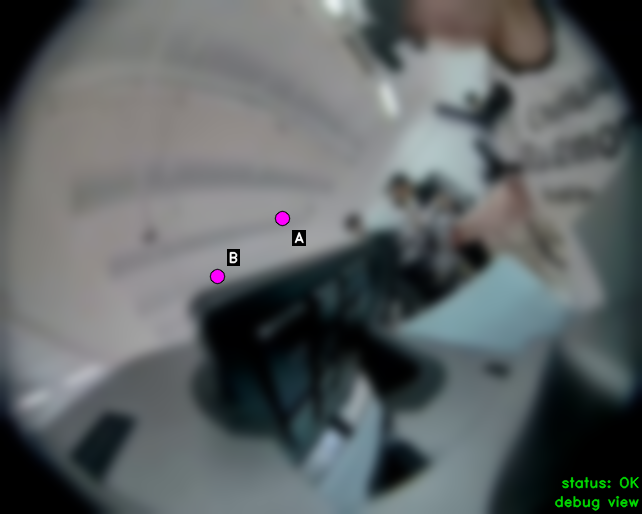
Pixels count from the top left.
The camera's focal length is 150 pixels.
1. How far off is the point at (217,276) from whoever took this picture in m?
~3.69 metres
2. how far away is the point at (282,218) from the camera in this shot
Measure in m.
~4.12 metres
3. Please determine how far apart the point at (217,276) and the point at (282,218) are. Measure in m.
~2.45 metres
